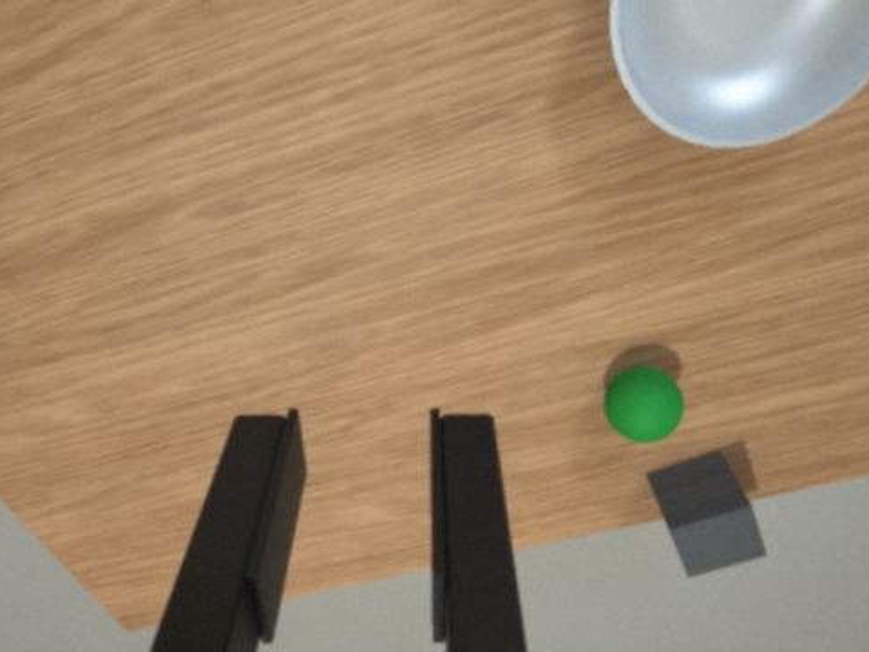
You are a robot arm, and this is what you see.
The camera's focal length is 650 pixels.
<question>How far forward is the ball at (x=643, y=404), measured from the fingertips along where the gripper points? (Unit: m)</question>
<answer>0.183 m.</answer>
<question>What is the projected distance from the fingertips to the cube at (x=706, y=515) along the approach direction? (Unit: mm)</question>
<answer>175 mm.</answer>
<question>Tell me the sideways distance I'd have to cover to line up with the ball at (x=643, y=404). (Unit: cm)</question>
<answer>Right 12.8 cm.</answer>
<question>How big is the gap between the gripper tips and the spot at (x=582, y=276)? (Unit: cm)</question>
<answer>25.5 cm.</answer>
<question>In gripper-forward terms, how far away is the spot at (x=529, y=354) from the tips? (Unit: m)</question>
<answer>0.220 m.</answer>
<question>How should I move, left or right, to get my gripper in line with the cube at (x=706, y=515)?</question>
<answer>Right.</answer>
